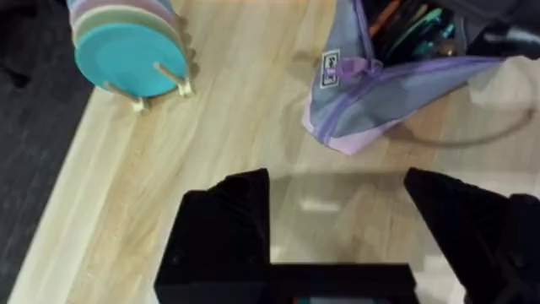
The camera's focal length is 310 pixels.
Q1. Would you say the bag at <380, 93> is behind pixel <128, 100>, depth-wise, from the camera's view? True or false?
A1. False

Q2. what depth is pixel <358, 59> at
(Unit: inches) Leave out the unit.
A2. 10

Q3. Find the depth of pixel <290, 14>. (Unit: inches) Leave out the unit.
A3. 15

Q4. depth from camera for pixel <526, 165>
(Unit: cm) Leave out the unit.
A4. 30

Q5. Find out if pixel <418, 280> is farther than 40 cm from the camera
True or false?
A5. False

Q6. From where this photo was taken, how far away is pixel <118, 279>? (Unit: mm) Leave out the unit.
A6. 378

